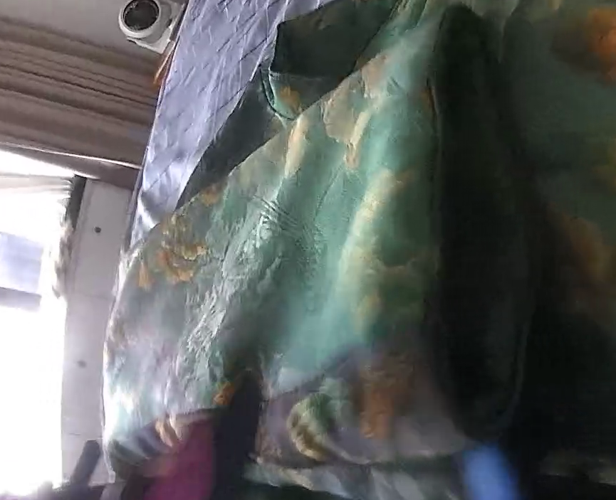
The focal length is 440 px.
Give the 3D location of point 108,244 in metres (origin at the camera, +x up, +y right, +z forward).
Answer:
(0.033, -0.915, 1.866)

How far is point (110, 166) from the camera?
187.0cm

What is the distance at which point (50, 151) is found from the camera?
66.47 inches

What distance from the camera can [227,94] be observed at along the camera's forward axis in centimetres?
49.6

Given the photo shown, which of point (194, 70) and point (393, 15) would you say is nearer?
point (393, 15)

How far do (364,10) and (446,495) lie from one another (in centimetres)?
26.6

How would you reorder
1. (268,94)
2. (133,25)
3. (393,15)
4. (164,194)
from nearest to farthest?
(393,15) < (268,94) < (164,194) < (133,25)

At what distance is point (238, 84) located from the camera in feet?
1.56

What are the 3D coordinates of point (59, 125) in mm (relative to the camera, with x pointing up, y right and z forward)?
(573, -1148, 1724)

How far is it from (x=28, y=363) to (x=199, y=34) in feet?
7.73

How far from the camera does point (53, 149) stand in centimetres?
169.2

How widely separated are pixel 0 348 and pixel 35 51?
1.69 m

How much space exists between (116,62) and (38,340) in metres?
1.64

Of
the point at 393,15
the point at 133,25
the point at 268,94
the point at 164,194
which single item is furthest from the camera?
the point at 133,25

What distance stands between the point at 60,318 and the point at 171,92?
1441 mm

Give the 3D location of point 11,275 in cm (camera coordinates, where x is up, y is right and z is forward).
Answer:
(-13.3, -183.7, 225.5)

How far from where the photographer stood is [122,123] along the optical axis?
6.252 feet

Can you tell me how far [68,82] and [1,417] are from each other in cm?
190.3

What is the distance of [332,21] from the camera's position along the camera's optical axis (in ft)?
0.91

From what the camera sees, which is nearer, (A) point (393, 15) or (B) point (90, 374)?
(A) point (393, 15)

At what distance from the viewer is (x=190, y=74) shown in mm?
683

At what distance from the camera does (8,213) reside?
2.11 m
